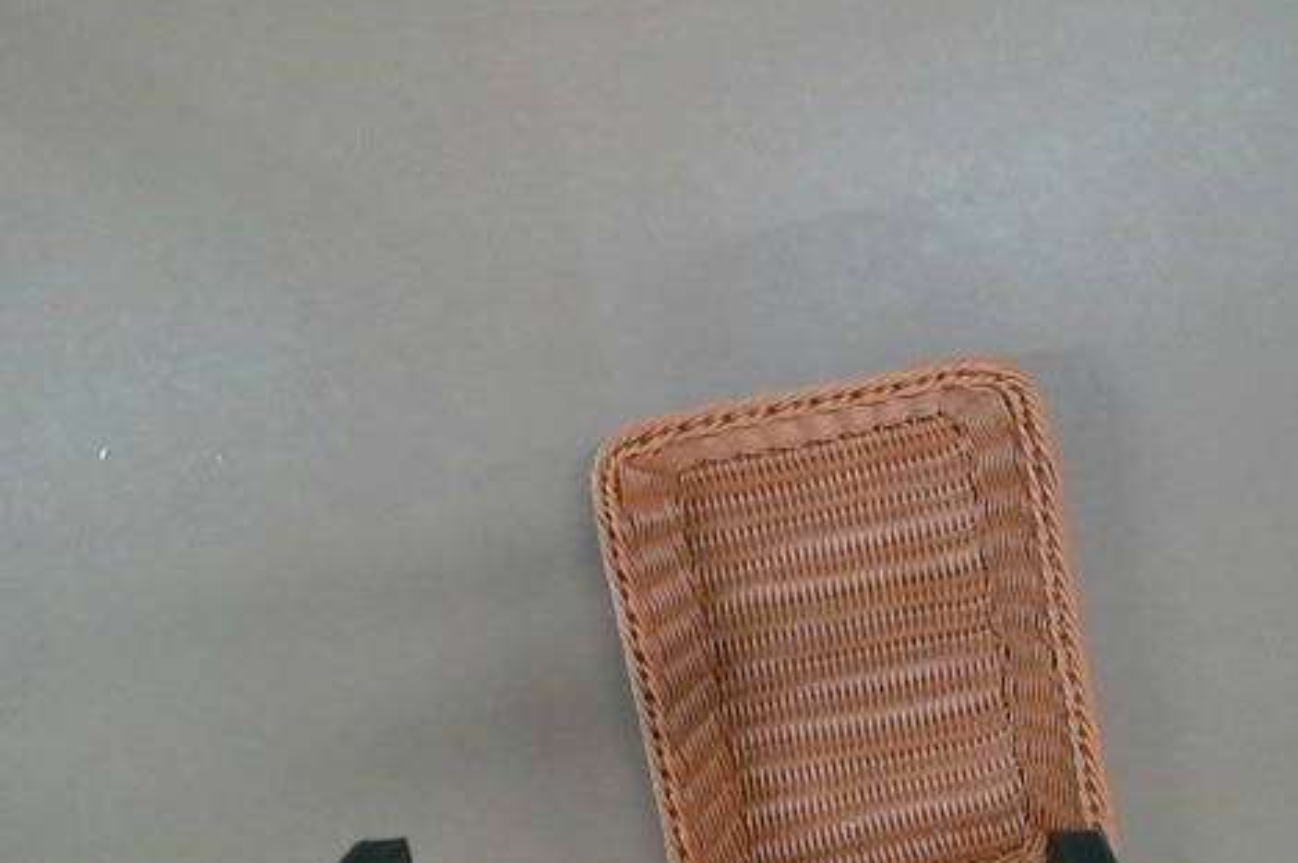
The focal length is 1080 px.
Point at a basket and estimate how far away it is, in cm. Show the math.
Location: (837, 557)
Endpoints: (643, 729), (1080, 645)
Size in pixels = sqrt((1080 - 643)^2 + (729 - 645)^2) = 445 px
Actual size: about 24.1 cm
Depth = focal length * actual size / size in pixels = 1080 * 24.1 / 445 = 58.5 cm
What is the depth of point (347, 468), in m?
0.63
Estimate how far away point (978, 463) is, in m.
0.61
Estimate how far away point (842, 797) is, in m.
0.64
